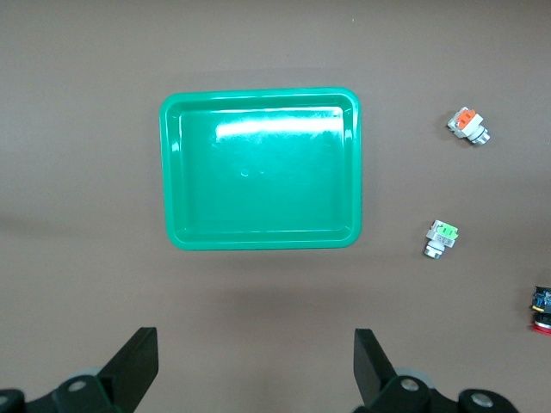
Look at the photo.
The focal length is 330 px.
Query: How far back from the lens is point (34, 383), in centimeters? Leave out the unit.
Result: 63.8
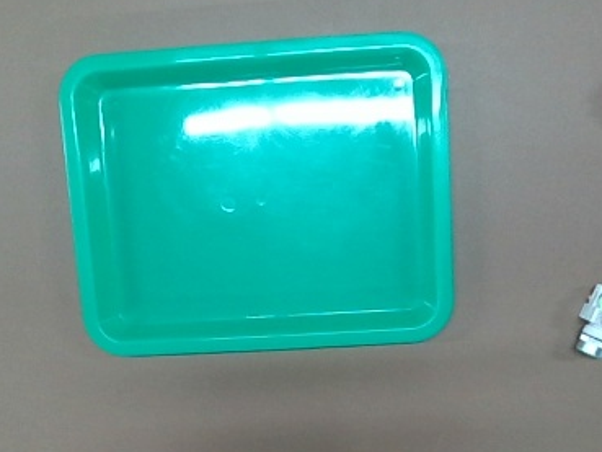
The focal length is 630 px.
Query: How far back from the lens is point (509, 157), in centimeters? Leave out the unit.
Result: 56.8
